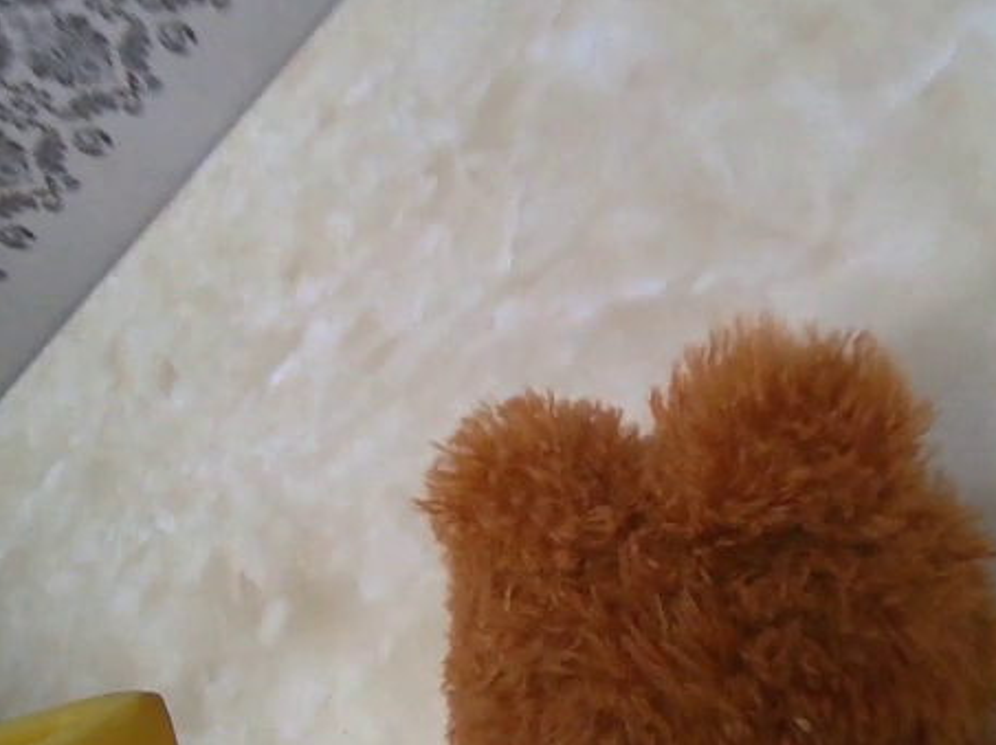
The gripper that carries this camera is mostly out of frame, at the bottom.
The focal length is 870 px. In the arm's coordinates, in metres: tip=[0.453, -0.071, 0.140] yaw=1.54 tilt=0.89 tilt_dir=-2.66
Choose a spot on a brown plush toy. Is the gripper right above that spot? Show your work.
Brown plush toy: pixel (731, 662)
Spot straight below the gripper: (748, 716)
Error right in the picture ≈ -0.003 m
Error up in the picture ≈ 0.008 m
Picture right, in the arm's axes = (cos(yaw), sin(yaw)) = (cos(1.54), sin(1.54)) = (0.031, 1.000)
Picture up, in the arm's axes = (-sin(yaw), cos(yaw)) = (-1.000, 0.031)
Move = error right × picture right + error up × picture up = -0.003 × (0.031, 1.000) + 0.008 × (-1.000, 0.031) = (-0.008, -0.003) m
New position = tip + move = (0.453, -0.071) + (-0.008, -0.003) = (0.445, -0.074) m
Length of the move = √((-0.008)² + (-0.003)²) = 0.009 m
Lined up (within 0.02 m)? 0.009 < 0.02, so yes
